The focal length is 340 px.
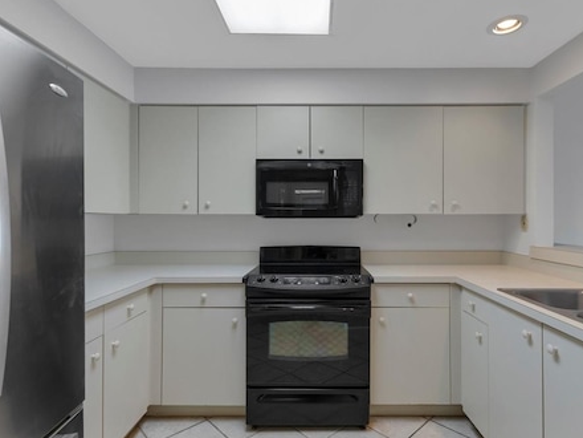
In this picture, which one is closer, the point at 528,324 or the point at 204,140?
the point at 528,324

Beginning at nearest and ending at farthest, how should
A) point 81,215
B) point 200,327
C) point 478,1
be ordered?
point 81,215 < point 478,1 < point 200,327

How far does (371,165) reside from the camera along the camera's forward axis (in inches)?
94.0

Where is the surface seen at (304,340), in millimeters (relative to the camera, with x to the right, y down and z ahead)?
(86, 746, 2078)

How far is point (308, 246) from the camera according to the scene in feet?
8.66

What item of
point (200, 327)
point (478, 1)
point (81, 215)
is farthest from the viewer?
point (200, 327)

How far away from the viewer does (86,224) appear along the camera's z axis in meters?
2.45

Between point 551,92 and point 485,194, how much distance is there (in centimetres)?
76

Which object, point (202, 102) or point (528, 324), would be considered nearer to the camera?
point (528, 324)

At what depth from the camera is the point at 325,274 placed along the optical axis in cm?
235

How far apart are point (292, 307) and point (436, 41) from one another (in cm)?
178

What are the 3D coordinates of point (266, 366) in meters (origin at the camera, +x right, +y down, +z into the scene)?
(-0.14, 0.90, 2.08)

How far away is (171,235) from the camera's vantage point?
278 cm

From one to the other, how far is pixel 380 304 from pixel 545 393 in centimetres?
96

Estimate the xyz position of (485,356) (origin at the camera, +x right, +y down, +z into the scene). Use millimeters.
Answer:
(1052, 740, 1747)

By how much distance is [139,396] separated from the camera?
2.05 m

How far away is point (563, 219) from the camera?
2419 millimetres

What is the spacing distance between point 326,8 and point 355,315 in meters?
1.72

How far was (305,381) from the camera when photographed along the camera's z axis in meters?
2.05

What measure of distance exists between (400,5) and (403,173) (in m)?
1.08

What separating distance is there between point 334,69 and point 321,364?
195 centimetres

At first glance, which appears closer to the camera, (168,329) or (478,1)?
(478,1)

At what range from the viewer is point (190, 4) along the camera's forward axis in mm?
1657
